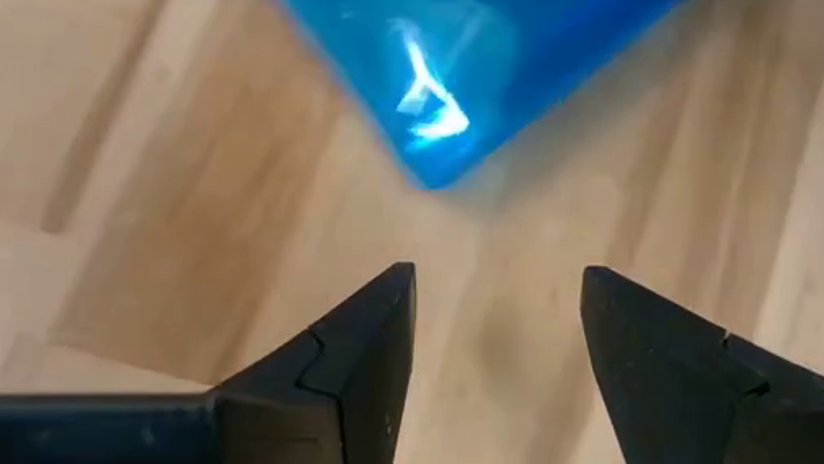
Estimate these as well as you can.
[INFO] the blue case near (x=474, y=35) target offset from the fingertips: left: 0.01 meters, up: 0.05 meters, forward: 0.04 meters
